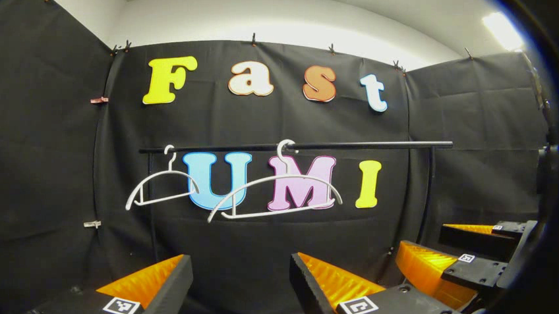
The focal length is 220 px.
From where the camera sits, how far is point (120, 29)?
0.91m

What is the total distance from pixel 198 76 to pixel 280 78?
0.45 metres

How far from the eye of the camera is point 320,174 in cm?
109.8

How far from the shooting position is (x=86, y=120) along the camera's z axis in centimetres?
69.7

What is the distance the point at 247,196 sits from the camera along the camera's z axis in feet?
3.29

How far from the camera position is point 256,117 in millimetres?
1050

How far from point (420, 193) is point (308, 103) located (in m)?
1.05

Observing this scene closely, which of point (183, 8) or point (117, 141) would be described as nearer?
point (117, 141)

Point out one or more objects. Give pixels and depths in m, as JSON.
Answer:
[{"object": "black rail", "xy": [367, 145], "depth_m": 0.477}]

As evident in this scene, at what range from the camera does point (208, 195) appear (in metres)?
0.95

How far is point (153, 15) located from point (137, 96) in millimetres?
836

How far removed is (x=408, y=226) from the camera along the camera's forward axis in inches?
47.81

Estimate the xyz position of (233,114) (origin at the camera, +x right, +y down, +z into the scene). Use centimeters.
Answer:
(-22.5, -24.6, 101.9)

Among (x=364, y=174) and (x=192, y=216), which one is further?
(x=364, y=174)

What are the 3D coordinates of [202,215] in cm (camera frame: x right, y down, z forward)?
(-36.4, 32.6, 93.5)

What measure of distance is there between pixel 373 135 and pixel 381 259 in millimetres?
949

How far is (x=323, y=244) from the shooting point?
107.8 centimetres

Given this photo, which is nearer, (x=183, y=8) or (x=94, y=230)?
(x=94, y=230)
